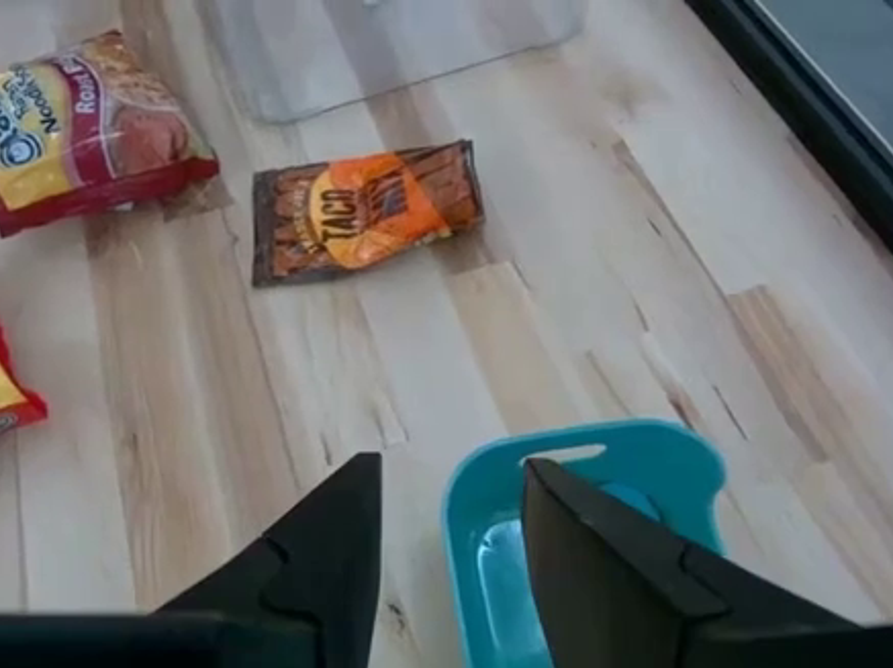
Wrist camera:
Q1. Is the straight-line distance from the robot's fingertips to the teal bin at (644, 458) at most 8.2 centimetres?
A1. No

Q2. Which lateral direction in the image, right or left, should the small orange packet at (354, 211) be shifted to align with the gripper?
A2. Right

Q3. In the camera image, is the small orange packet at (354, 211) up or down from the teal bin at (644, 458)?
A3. Up

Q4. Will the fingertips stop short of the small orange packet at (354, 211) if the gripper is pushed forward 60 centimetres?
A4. No

